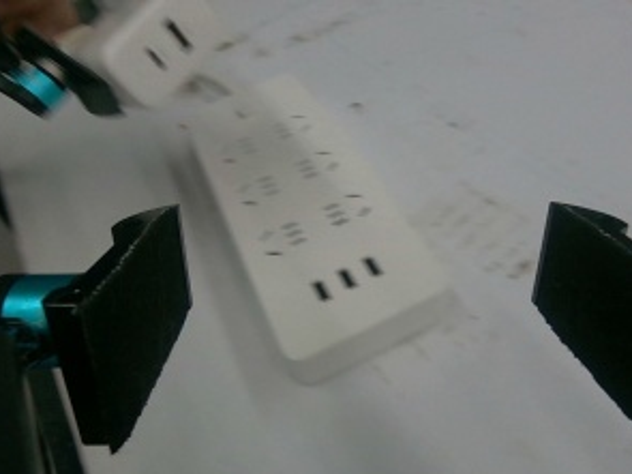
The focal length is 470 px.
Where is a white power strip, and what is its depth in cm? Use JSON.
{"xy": [350, 282], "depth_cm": 22.2}
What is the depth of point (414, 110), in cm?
33.6
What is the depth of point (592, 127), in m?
0.30
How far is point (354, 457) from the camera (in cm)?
20.5
